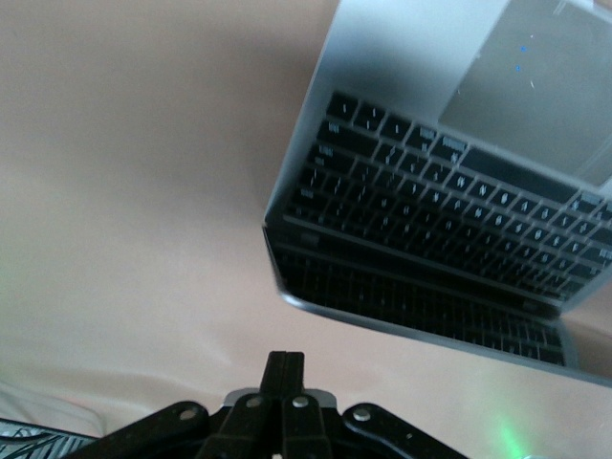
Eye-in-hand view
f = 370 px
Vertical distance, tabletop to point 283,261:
28 mm
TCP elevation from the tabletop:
153 mm
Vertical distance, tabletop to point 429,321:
55 mm
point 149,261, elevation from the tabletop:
0 mm
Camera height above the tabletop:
243 mm
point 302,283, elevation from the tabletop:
45 mm
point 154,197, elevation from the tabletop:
0 mm
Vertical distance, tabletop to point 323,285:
42 mm
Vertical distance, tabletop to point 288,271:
37 mm
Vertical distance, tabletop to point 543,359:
63 mm
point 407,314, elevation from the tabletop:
53 mm
